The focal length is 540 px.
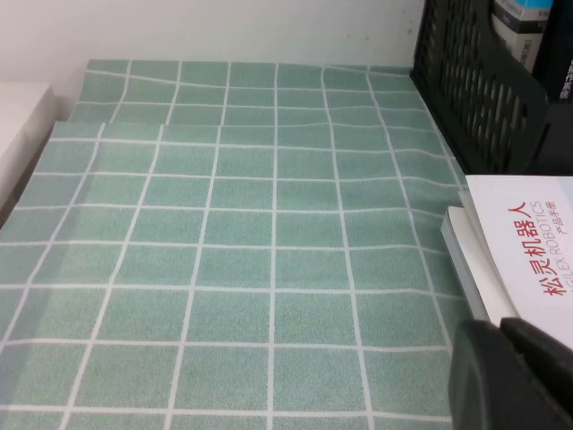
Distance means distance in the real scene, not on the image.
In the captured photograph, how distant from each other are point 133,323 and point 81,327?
0.03 meters

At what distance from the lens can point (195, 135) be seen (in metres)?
0.40

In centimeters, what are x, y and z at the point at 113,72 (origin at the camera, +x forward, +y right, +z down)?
(46.2, -14.8, -12.4)

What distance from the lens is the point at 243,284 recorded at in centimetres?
29.6

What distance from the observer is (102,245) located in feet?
1.04

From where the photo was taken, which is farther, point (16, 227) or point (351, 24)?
point (351, 24)

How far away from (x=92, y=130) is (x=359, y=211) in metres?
0.21

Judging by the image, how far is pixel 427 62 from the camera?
0.46 metres

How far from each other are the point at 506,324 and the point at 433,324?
0.18 metres

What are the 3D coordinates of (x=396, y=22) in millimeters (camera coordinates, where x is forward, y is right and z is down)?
(464, 91, -167)

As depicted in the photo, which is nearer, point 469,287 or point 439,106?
point 469,287

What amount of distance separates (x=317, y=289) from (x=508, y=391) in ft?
0.69

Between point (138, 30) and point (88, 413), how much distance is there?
32.8 centimetres

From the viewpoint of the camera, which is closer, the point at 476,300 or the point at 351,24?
the point at 476,300

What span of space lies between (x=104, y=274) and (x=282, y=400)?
12.3cm

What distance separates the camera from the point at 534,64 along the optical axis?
0.37m

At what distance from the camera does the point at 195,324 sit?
27.5 cm

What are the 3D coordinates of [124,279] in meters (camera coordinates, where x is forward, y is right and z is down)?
(0.297, -0.089, 0.032)

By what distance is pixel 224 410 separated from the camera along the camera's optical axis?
240 mm

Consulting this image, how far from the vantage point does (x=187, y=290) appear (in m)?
0.29

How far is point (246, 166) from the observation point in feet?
1.24
